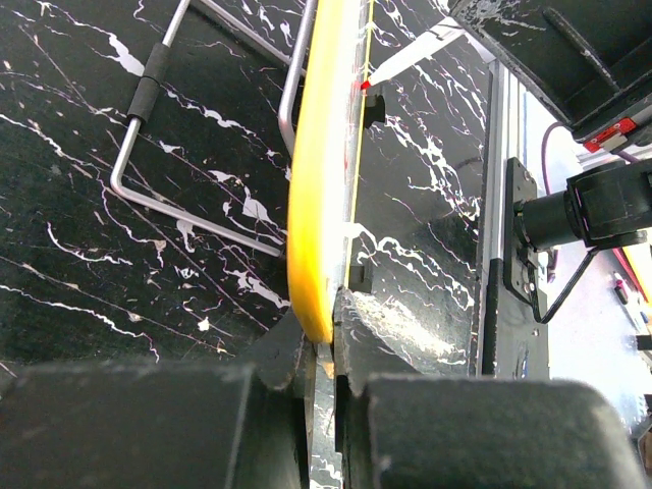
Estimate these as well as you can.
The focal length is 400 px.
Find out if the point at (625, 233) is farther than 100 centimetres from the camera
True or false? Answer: false
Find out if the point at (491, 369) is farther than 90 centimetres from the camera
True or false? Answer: false
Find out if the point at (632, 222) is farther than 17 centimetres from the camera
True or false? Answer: true
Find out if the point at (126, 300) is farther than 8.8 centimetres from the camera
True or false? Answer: true
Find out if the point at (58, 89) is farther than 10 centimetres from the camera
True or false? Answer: true
